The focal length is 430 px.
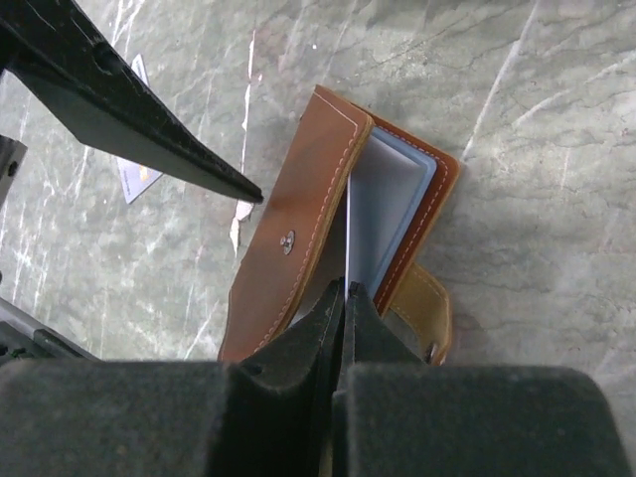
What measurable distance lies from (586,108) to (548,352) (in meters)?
0.078

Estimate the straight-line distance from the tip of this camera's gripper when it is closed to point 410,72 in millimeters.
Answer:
88

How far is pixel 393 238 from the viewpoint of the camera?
0.140 metres

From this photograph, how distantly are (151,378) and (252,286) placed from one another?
13.9 centimetres

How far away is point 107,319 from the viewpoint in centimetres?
33.0

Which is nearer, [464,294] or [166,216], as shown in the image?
[464,294]

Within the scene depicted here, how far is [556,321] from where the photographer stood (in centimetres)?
13.1

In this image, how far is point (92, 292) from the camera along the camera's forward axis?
1.133 ft

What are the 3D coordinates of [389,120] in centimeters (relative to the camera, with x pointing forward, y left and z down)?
(17.1, -2.9, -4.7)

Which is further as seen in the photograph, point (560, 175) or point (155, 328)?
point (155, 328)

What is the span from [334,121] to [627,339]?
0.370 feet

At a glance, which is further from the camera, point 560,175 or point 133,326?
point 133,326

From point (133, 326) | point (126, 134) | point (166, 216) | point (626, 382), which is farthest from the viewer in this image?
point (133, 326)

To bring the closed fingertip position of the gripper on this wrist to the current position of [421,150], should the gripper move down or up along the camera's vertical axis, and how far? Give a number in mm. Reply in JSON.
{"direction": "up", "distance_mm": 49}

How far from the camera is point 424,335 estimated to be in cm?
15.4

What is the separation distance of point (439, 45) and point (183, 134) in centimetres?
9.9

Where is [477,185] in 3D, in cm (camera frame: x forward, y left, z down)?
(14.8, -5.7, -1.9)

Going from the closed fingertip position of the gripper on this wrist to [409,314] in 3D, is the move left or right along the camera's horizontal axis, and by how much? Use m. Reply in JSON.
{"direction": "right", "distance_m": 0.024}

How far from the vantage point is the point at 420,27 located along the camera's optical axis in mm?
162

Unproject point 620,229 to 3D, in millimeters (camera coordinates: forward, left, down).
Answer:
(119, -90, -3)

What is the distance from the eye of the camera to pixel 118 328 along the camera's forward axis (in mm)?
320

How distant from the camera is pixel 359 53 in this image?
18.1cm

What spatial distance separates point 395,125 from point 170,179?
160 mm

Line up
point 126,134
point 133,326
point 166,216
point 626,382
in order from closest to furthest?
point 626,382 < point 126,134 < point 166,216 < point 133,326

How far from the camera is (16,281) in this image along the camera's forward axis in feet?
1.490

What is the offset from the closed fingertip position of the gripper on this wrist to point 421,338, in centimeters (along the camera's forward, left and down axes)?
(0.6, -2.7, 1.9)

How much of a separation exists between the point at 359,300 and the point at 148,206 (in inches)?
8.37
